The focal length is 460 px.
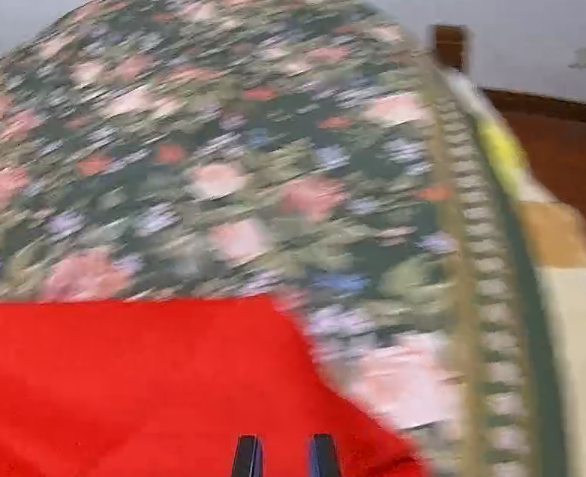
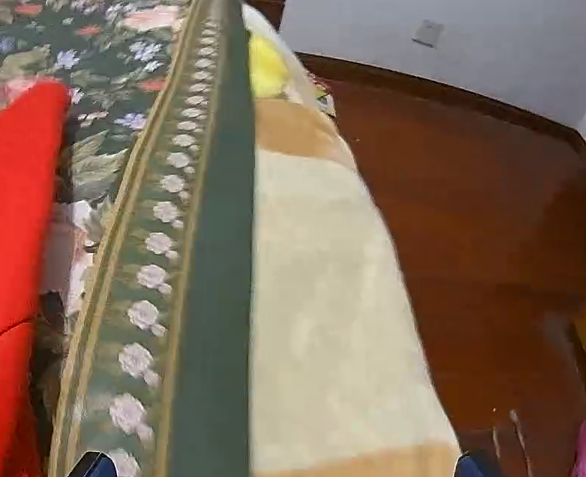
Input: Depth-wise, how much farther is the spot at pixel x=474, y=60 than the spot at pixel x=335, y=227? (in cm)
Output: 130.3 centimeters
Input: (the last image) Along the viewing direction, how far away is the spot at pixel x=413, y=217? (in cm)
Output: 113.6 centimeters
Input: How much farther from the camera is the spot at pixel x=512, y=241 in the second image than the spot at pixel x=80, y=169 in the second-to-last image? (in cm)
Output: 81.8 centimeters
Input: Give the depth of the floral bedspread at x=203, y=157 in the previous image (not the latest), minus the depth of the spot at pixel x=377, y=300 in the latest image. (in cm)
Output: 13.6 centimeters
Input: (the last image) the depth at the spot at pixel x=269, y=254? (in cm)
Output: 20.5 centimeters
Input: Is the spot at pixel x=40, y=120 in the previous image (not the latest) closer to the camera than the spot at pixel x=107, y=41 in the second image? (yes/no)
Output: no
